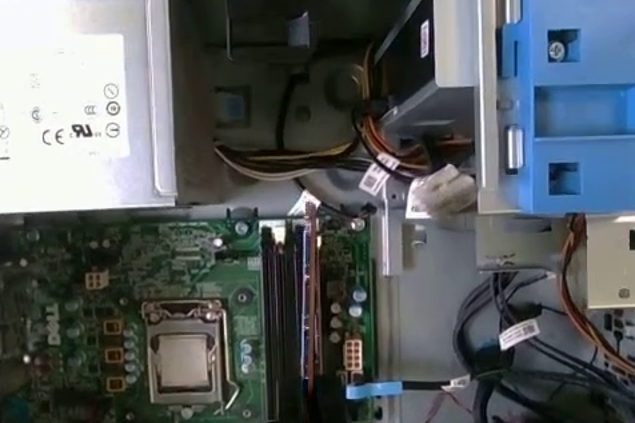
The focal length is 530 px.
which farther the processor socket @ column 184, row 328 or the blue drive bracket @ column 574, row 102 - the processor socket
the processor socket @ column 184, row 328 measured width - 1.9 in
